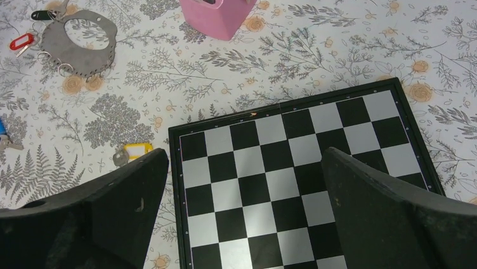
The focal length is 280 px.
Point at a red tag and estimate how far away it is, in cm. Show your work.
Pixel: (24, 40)
Edge pixels: (9, 47), (33, 35)
Size in the image = √((33 − 9)² + (47 − 35)²) = 27 px
Actual size ≈ 5.2 cm
Depth = focal length × actual size ÷ size in the image = 280 × 5.2 ÷ 27 = 53.9 cm
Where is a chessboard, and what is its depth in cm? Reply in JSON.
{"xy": [255, 218], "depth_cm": 33.0}
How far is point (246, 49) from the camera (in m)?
0.428
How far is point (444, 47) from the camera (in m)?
0.380
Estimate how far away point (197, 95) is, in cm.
41.7
